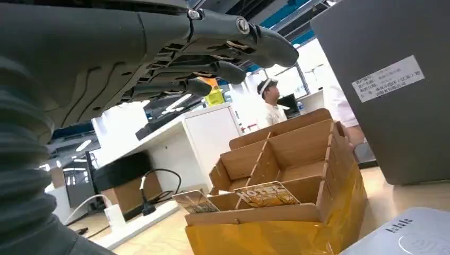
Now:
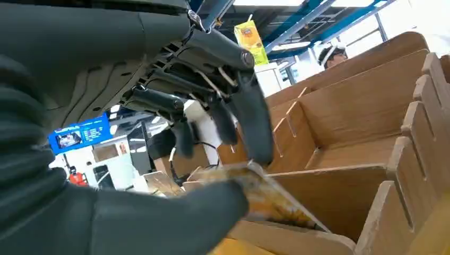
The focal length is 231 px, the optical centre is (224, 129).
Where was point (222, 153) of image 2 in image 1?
[214, 177]
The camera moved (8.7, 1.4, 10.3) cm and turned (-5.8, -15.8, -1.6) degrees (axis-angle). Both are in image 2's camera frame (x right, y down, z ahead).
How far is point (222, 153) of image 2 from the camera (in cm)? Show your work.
In image 1: (214, 177)
Lens distortion: small
Corrected for the turn = (214, 177) rotated by (5.8, 15.8, 1.6) degrees = (277, 154)
Disparity in x = 277 - 222 = 55 px
Pixels from centre = 277 - 224 = 53 px
Depth = (focal length * move right - pixels from centre * move ahead) / disparity = (231 * 8.7 - 53 * 10.3) / 55 = (2009.7 - 545.9) / 55 = 1463.8 / 55 = 26.6 cm
